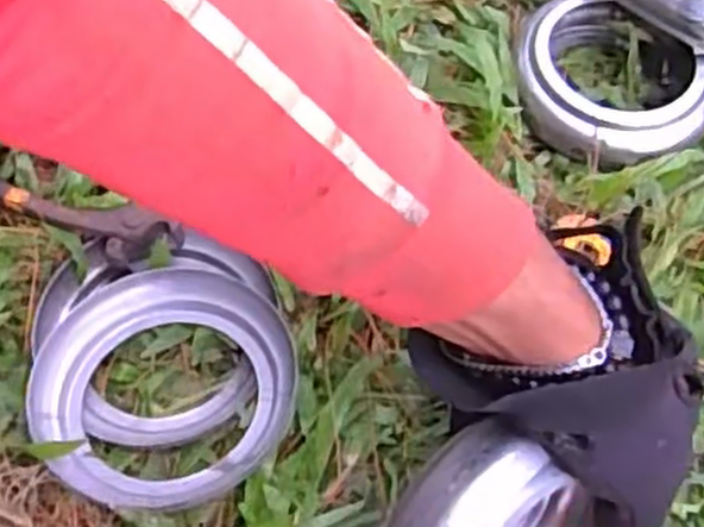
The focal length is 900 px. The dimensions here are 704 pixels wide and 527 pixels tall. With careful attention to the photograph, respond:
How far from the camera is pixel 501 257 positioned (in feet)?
0.982

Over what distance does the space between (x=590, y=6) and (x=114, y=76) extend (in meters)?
0.465

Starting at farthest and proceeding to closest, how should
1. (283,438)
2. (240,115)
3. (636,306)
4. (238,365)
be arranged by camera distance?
(238,365)
(283,438)
(636,306)
(240,115)

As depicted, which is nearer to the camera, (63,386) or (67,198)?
(63,386)

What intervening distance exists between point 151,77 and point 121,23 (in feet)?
0.055

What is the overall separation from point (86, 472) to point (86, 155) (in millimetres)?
245

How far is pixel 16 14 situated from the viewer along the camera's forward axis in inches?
8.52

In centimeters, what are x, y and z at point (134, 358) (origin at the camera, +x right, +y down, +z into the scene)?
(-11.9, 5.2, 49.8)

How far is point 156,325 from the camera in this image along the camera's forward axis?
50.3cm

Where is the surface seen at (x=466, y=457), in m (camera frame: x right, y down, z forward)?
(0.047, 0.079, 0.376)

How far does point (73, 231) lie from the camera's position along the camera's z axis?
51.9cm

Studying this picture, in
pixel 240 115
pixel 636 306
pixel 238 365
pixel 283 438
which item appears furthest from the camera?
pixel 238 365

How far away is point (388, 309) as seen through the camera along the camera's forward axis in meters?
0.326

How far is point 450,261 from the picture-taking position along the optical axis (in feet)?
0.967

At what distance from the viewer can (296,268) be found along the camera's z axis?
29.6 cm

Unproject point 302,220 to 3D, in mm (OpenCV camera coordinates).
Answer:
(-15, -13, 273)

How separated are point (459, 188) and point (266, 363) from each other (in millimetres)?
227

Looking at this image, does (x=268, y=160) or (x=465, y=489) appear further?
(x=465, y=489)

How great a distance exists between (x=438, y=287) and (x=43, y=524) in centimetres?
26.2

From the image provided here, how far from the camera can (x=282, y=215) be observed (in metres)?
0.271

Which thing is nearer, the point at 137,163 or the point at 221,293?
the point at 137,163

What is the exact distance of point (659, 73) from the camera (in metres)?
0.595

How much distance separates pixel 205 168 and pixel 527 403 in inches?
6.34
